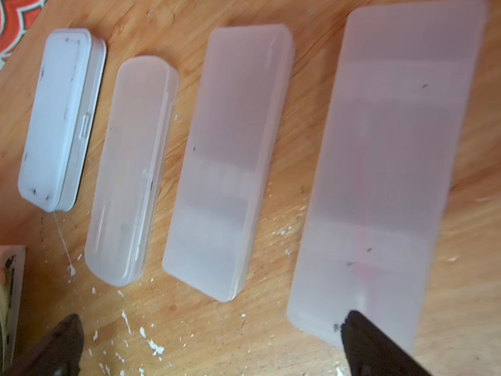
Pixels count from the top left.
Which way is the frosted white pencil case at <71, 70> from the hand, and how far along each of the hand's axes? No need to be exact.
17 cm to the left / 5 cm up / 26 cm forward
